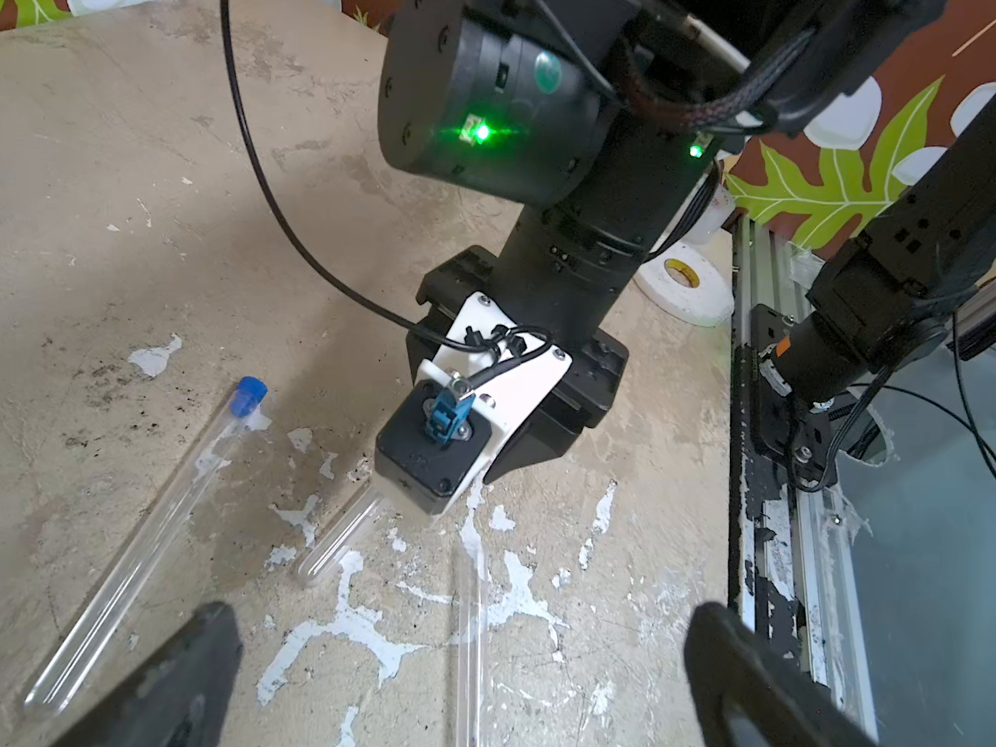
**The stoppered tube to the right of the gripper? Format: JSON**
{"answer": false}

**Which sideways direction is away from the blue stopper for the gripper, left or right? Format: JSON**
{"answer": "right"}

**Compared to the blue stopper, is the stoppered tube down or up on screen? Format: JSON**
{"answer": "down"}

**Can you tell me whether moving the gripper 0.063m forward would bring its fingertips beyond the stoppered tube? Format: JSON**
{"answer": false}

